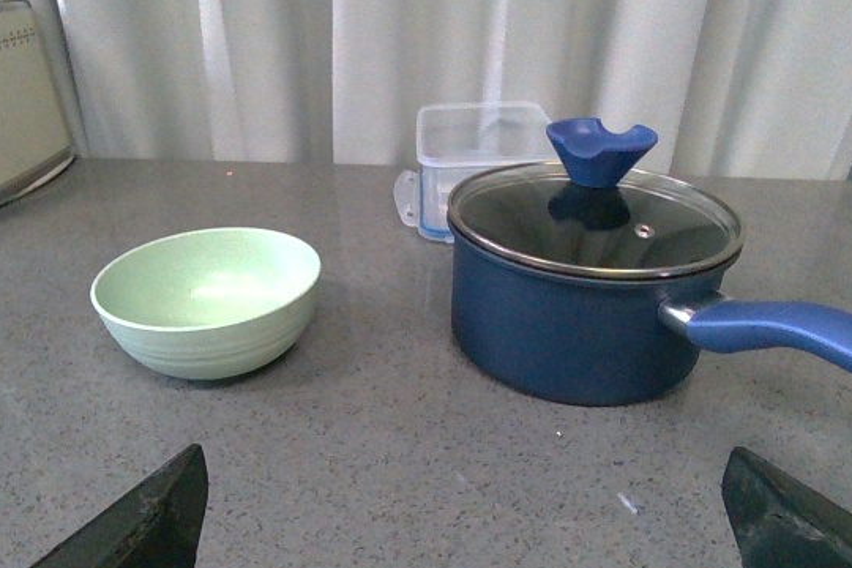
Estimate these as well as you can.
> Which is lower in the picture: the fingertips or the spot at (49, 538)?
The spot at (49, 538).
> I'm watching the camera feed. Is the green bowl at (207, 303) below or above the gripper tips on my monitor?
Above.
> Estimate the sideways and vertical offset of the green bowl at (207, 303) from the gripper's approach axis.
143 mm left / 137 mm down.
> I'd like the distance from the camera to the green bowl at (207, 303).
~435 mm.
